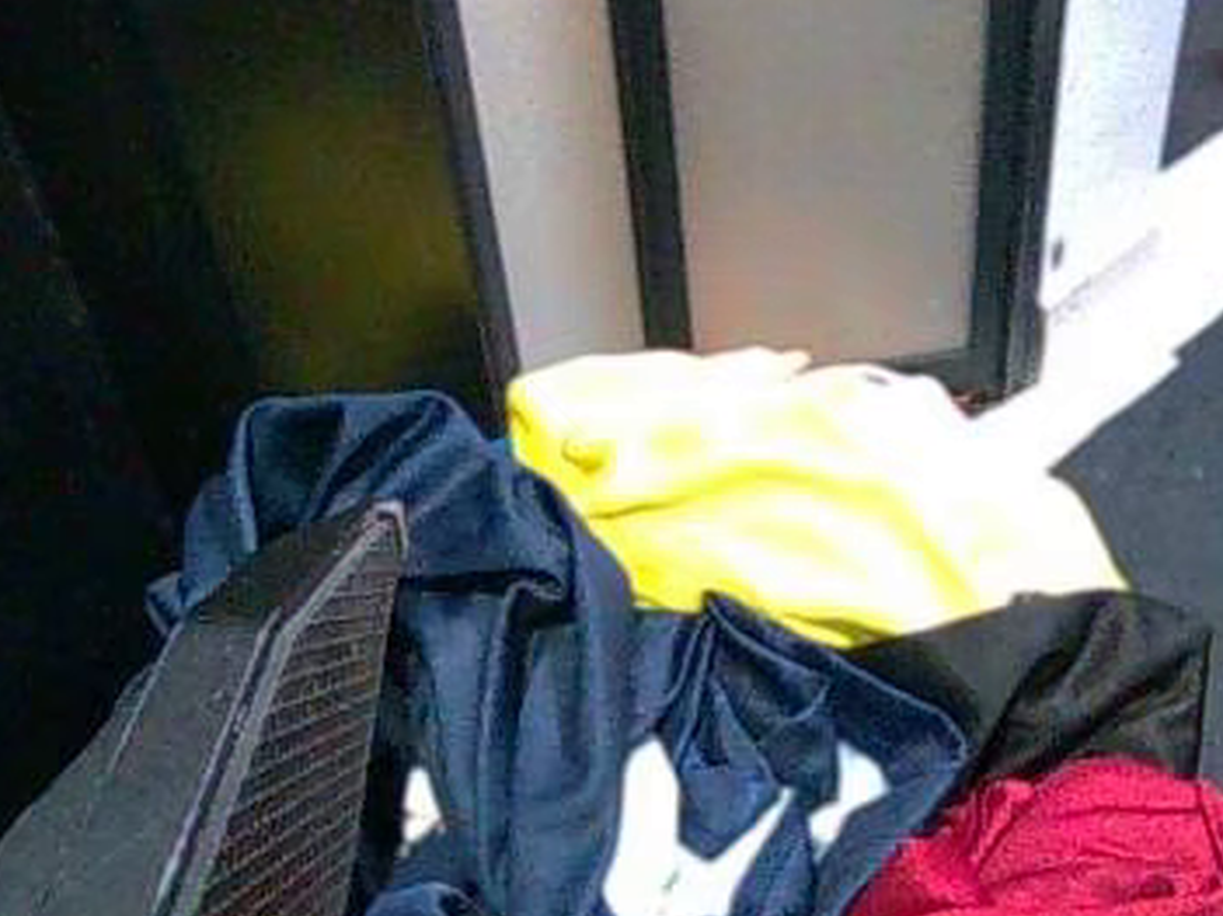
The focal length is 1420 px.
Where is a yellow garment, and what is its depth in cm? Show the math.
Location: (827, 496)
Edges: (515, 443), (1104, 550)
Apparent size = √((1104 - 515)² + (550 - 443)²) = 599 px
Real size ≈ 20.1 cm
Depth = focal length · real size / apparent size = 1420 · 20.1 / 599 = 47.6 cm
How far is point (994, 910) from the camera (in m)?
0.33
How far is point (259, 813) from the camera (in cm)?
8.1
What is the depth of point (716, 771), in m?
0.39
